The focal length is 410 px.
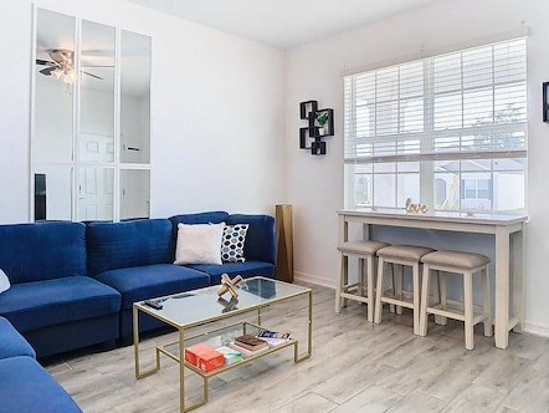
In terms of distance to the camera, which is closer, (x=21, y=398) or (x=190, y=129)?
(x=21, y=398)

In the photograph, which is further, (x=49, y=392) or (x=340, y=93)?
(x=340, y=93)

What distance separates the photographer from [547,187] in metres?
2.96

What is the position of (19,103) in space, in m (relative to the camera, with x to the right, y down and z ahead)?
(-1.89, -0.76, 3.09)

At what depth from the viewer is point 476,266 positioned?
2.82 meters

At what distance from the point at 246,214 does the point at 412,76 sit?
2122 mm

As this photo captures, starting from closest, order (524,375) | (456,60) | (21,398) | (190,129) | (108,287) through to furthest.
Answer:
(21,398), (524,375), (108,287), (456,60), (190,129)

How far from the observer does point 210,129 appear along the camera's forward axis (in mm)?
4259

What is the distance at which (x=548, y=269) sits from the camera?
2976 millimetres

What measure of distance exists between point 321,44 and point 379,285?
8.84 ft

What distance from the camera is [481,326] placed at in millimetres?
3185

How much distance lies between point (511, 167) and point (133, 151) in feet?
10.3

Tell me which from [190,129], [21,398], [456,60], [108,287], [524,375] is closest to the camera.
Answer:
[21,398]

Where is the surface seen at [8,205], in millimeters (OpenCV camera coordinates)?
(-1953, -6, 3080)

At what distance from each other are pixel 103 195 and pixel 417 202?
9.04ft

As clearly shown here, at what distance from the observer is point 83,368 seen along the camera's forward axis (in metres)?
2.53

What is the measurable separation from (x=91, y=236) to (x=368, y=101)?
110 inches

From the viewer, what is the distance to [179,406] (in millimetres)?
2086

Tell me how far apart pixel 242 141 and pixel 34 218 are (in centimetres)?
216

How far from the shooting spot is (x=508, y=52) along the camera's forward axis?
3120mm

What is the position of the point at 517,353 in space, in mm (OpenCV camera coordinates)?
(1582, 957, 2678)

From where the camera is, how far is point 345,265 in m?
3.68
